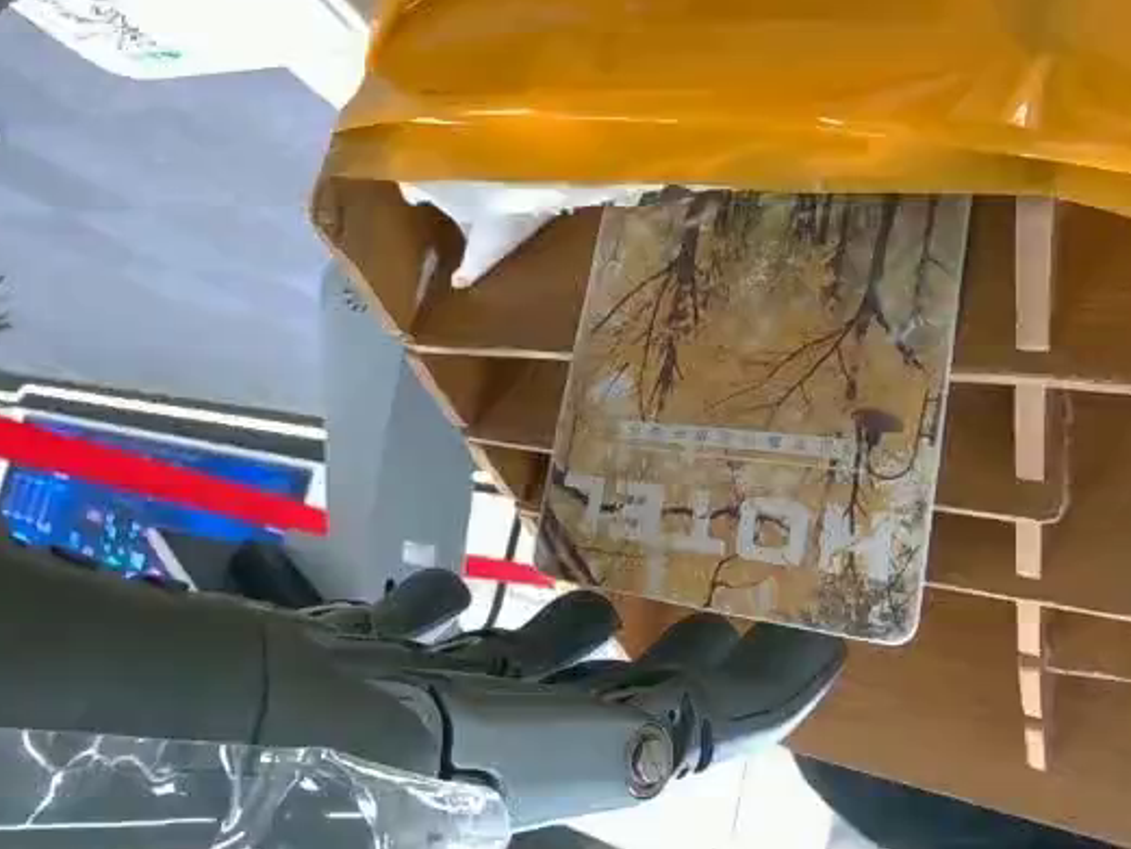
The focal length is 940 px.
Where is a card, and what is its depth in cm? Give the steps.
Location: (758, 404)
Edge pixels: (569, 374), (943, 423)
Size in the image = sqrt((943 - 569)**2 + (423 - 374)**2) = 377 px
True size ~ 5.1 cm
Distance from the camera = focal length * true size / size in the image = 940 * 5.1 / 377 = 12.7 cm
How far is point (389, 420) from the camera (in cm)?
126.2
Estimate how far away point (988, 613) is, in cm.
21.2
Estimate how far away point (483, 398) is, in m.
0.18
